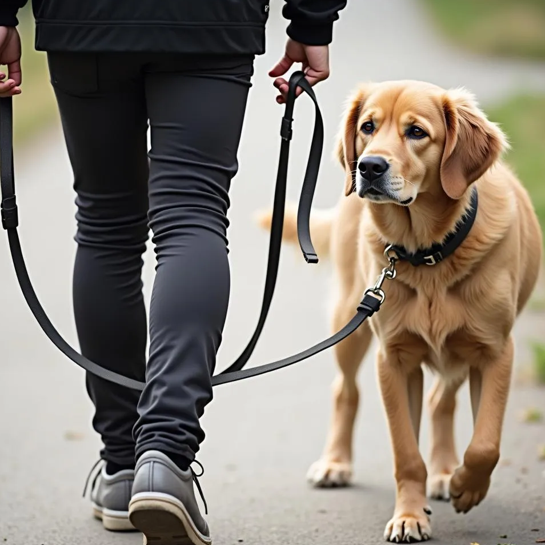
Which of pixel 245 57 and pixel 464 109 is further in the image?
pixel 464 109

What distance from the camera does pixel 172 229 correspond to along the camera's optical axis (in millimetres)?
5124

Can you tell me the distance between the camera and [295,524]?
6.14 m

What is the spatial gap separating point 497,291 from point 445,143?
0.46 m

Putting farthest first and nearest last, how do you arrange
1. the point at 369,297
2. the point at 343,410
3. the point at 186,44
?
the point at 343,410
the point at 369,297
the point at 186,44

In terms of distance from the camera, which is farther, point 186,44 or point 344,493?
point 344,493

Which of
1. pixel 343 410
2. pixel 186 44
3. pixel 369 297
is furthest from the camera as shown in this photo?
pixel 343 410

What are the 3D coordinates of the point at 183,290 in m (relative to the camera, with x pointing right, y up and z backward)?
(-0.20, -0.04, -5.01)

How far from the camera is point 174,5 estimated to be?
505cm

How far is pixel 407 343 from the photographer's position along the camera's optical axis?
6.34m

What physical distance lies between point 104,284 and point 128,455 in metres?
0.54

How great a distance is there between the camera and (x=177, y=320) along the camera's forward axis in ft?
16.3

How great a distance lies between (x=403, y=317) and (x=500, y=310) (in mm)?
302

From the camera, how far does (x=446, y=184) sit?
614 centimetres

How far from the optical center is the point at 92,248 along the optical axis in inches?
227

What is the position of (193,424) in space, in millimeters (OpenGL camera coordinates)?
(-174, -334, -4823)

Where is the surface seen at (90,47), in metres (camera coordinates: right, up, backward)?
(-0.42, 0.52, -5.09)

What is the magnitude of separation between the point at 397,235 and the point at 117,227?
0.95 meters

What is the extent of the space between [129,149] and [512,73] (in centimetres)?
3005

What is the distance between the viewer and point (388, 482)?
23.8 feet

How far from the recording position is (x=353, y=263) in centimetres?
742

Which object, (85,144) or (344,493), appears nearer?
(85,144)

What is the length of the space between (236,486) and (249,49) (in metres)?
2.25
